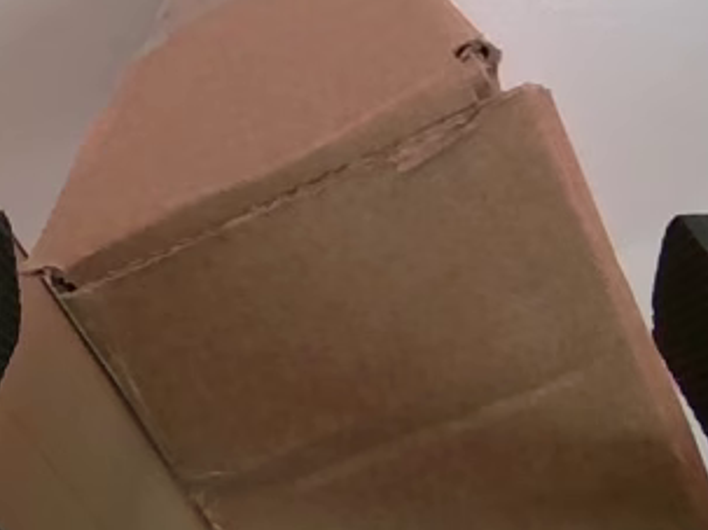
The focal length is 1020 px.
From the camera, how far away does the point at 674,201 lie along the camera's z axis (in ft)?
1.301

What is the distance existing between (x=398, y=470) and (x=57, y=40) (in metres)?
0.264

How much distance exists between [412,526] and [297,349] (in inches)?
1.11

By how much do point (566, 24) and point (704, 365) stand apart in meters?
0.227

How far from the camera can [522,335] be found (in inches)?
4.22

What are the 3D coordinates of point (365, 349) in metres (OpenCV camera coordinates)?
(0.001, 0.009, 0.106)

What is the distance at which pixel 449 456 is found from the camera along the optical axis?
0.114 metres

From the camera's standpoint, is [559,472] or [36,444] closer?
[559,472]

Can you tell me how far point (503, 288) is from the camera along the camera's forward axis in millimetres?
104

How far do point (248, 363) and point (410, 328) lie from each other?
17mm

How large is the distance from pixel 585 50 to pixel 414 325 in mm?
278

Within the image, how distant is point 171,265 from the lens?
0.099 metres

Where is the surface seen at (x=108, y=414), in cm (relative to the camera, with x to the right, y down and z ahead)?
(-9.6, 5.8, 39.5)

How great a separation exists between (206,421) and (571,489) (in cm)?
4.2

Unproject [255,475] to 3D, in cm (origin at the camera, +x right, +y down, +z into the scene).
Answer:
(-1.1, 2.3, 11.3)

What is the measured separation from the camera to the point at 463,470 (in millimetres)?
116

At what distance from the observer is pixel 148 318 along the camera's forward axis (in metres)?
0.101

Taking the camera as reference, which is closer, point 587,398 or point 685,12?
point 587,398

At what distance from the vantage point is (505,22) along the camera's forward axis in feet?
1.152

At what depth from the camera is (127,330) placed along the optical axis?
0.102m
